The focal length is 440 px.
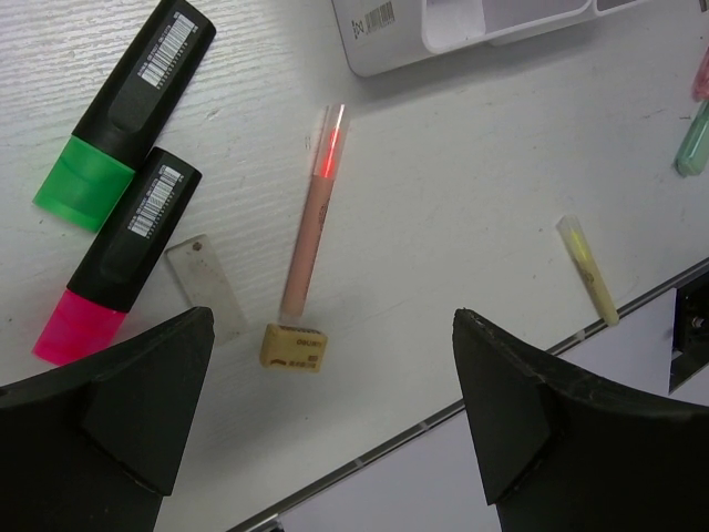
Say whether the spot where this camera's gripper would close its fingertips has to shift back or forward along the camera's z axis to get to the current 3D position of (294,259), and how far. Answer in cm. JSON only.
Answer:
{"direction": "forward", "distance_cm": 8.5}

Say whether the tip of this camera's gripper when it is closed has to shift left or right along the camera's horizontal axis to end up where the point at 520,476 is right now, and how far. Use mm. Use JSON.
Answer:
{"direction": "right", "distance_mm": 42}

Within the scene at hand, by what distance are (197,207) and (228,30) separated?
0.273 feet

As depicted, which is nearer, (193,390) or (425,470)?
(193,390)

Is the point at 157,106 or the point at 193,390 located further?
the point at 157,106

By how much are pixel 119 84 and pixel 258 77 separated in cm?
6.3

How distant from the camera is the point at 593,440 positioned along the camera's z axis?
6.4 cm

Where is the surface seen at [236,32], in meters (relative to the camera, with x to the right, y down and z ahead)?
(-0.051, -0.110, 0.201)

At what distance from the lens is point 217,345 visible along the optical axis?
0.727 feet

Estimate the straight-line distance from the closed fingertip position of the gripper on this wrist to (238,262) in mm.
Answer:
93

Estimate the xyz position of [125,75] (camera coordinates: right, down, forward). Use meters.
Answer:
(-0.090, -0.079, 0.175)

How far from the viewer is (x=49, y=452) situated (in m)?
0.07

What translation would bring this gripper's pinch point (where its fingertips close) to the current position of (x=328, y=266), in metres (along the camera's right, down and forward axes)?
(-0.005, -0.019, 0.099)

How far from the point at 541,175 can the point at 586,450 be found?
27.4 cm

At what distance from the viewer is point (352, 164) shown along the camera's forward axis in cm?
24.1

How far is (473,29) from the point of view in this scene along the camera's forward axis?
0.25 meters

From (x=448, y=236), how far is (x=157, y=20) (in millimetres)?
194

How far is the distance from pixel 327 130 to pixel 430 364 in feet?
0.55

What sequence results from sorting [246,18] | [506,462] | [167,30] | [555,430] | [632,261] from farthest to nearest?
[632,261], [246,18], [167,30], [506,462], [555,430]

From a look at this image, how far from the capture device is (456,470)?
332 mm

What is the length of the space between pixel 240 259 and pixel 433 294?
0.13 metres

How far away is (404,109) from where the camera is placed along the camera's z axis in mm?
247

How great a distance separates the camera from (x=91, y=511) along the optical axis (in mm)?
83

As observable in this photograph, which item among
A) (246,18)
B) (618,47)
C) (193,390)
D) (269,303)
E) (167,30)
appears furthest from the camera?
(618,47)

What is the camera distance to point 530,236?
0.31 meters

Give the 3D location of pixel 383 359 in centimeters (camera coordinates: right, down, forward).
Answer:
(2.4, 5.7, 28.0)

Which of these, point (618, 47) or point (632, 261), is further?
point (632, 261)
